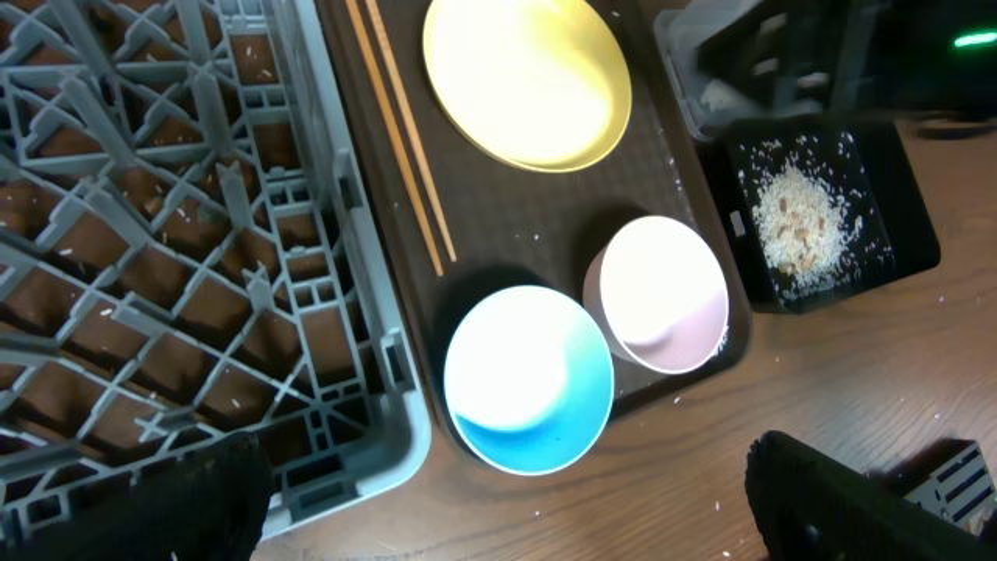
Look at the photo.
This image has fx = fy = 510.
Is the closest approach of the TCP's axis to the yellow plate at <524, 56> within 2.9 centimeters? no
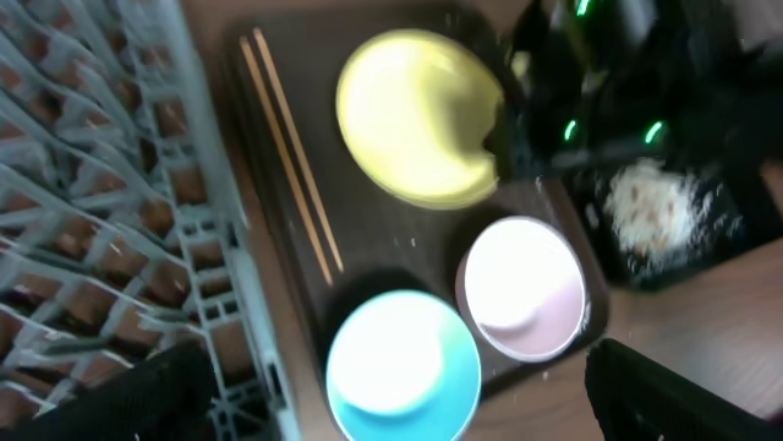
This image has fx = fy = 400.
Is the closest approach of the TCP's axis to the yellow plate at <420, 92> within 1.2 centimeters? no
